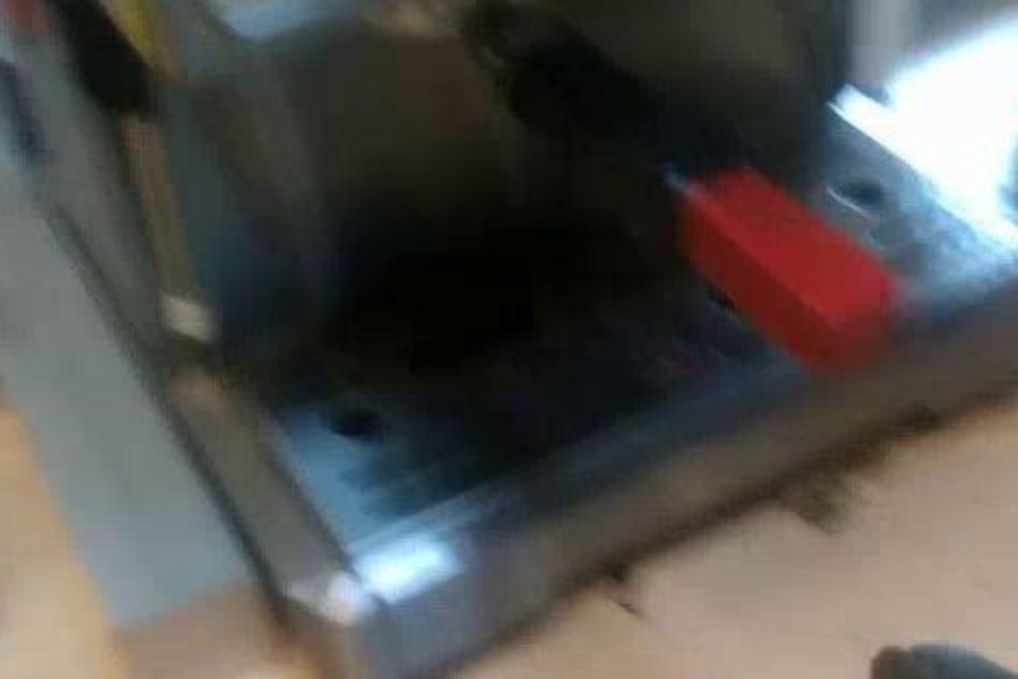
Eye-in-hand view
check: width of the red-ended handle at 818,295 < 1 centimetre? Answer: nope
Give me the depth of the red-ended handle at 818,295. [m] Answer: 0.271 metres
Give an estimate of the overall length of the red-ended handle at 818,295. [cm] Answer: 5.5 centimetres
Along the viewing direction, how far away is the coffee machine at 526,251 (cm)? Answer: 50.6 centimetres
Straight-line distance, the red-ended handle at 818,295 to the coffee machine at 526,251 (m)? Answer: 0.241 metres
